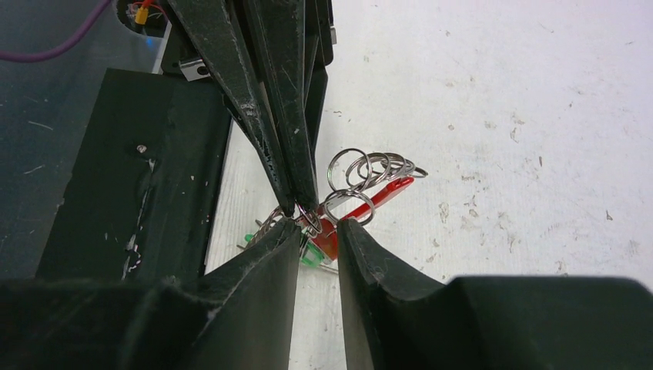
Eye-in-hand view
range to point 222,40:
11.2 cm.
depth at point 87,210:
30.1 cm.
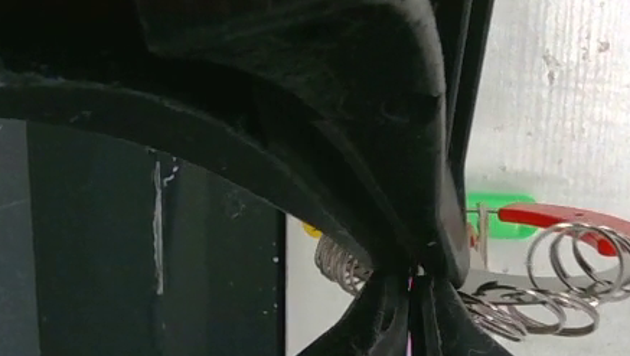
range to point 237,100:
9.1 cm.
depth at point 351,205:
11.8 cm.
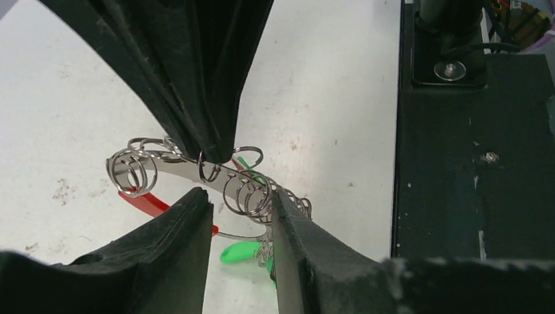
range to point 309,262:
7.2 cm.
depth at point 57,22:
57.3 cm.
